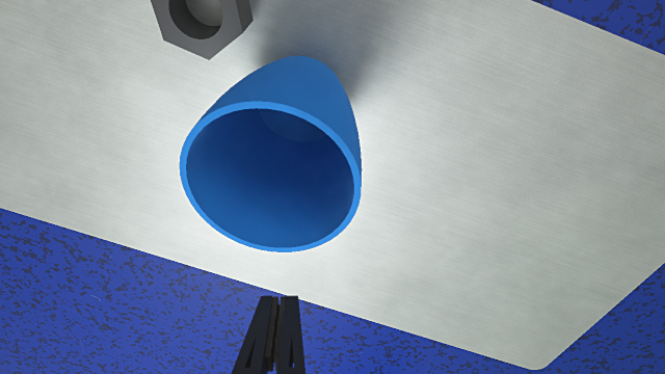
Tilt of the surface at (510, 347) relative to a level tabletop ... 0°
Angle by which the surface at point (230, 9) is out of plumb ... 90°
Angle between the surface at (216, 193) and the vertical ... 4°
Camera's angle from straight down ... 36°
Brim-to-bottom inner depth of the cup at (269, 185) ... 0.073 metres
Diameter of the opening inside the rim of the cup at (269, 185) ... 0.066 metres
